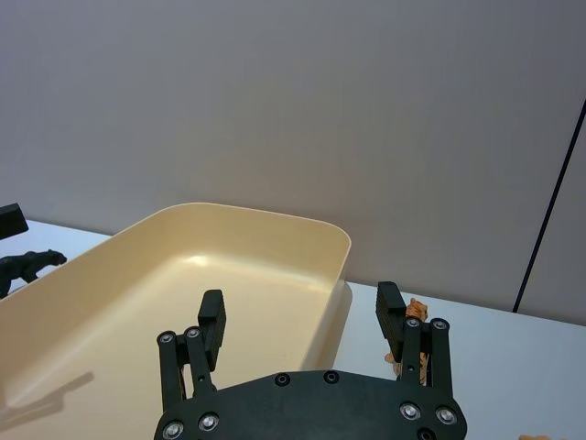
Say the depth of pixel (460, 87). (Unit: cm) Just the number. 34.3
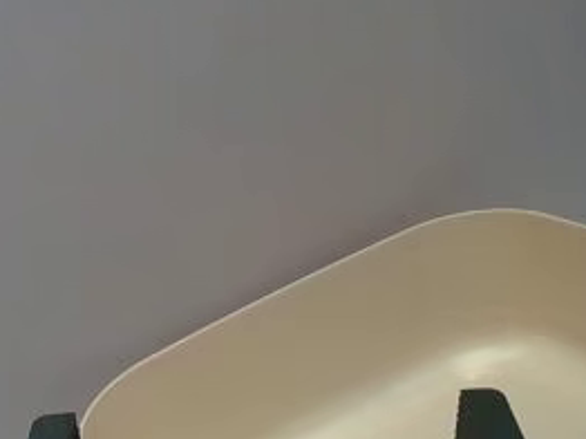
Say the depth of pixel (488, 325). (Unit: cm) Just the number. 49.9
